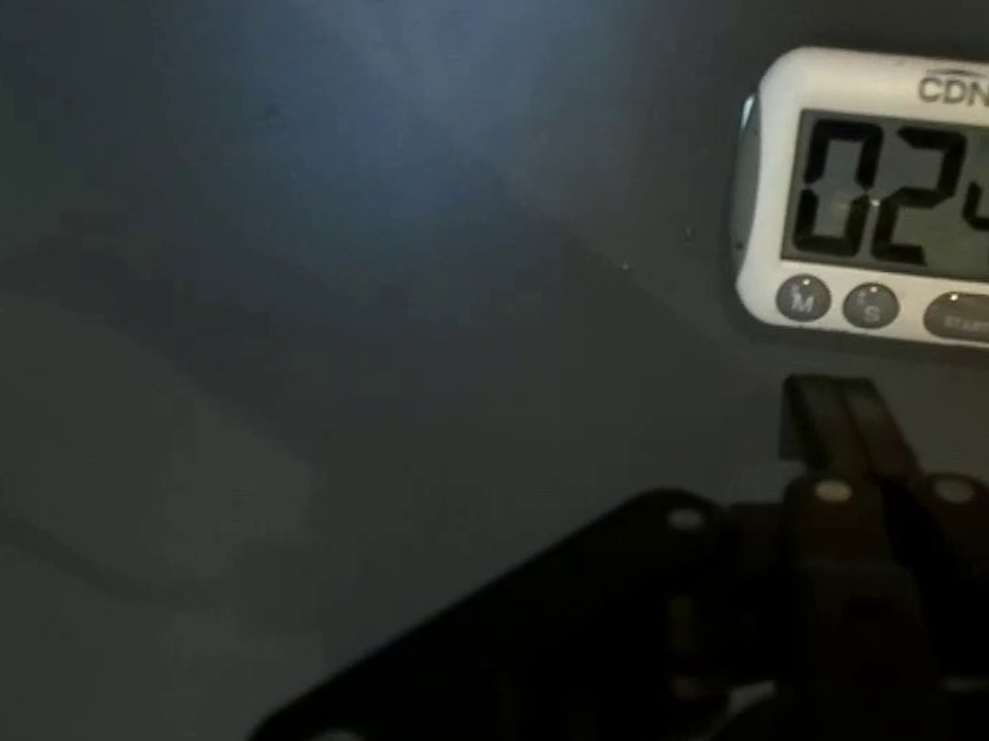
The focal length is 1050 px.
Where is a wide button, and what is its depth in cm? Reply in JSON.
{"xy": [968, 318], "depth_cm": 22.9}
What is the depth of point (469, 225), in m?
0.264
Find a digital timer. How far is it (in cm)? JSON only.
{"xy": [936, 171], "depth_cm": 22.0}
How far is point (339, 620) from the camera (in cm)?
32.2
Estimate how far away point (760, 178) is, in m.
0.223
